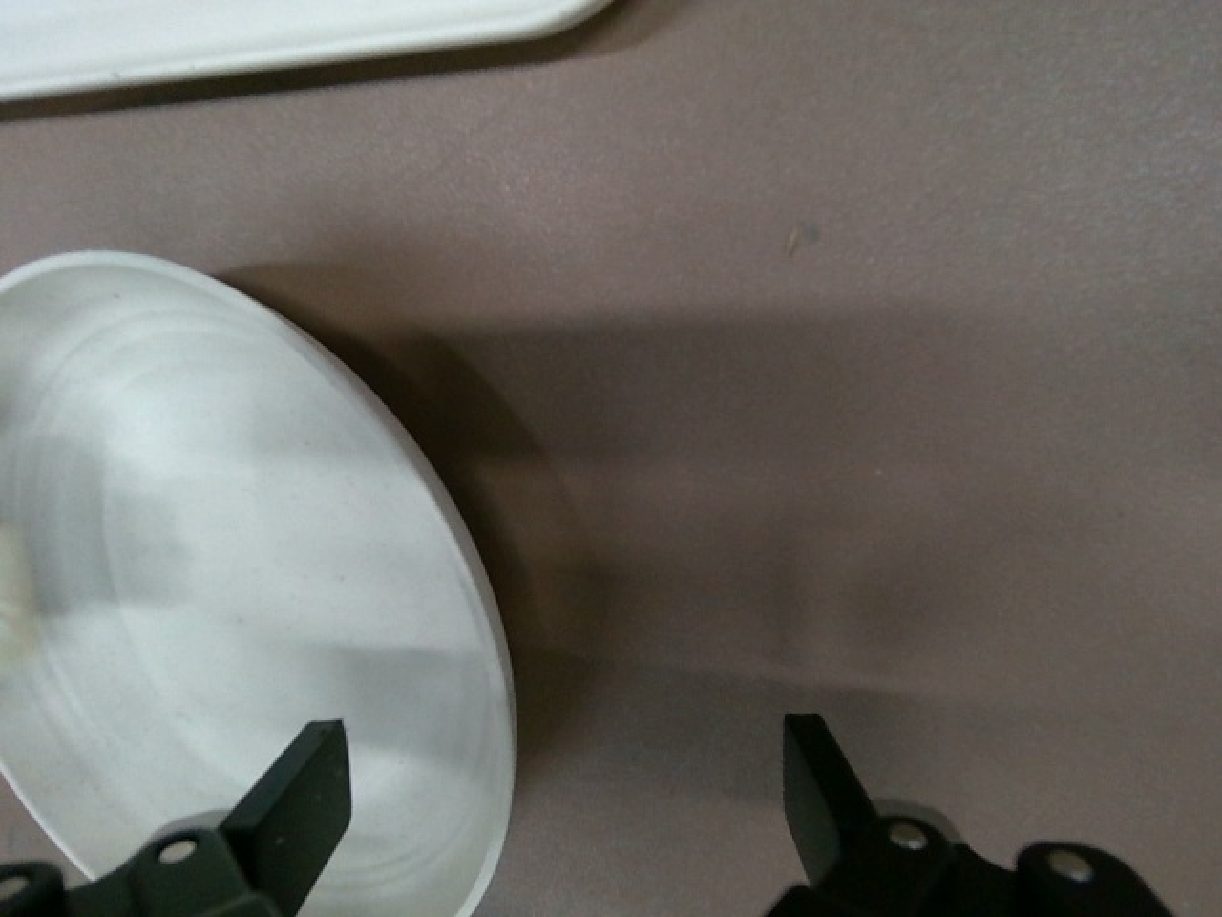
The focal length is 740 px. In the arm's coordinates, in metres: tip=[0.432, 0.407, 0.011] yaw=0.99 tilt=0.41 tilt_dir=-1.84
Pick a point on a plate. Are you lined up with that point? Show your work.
Plate: at (239, 562)
Spot straight below the gripper: (592, 698)
Gap right in the picture ≈ -0.107 m
Gap up in the picture ≈ 0.022 m
Picture right, in the arm's axes = (cos(yaw), sin(yaw)) = (cos(0.99), sin(0.99)) = (0.549, 0.836)
Picture up, in the arm's axes = (-sin(yaw), cos(yaw)) = (-0.836, 0.549)
Move = gap right × picture right + gap up × picture up = -0.107 × (0.549, 0.836) + 0.022 × (-0.836, 0.549) = (-0.077, -0.077) m
Target = tip + move = (0.432, 0.407) + (-0.077, -0.077) = (0.355, 0.330) m
Length of the move = √((-0.077)² + (-0.077)²) = 0.109 m
Lined up (within 0.02 m)? 0.109 ≥ 0.02, so no
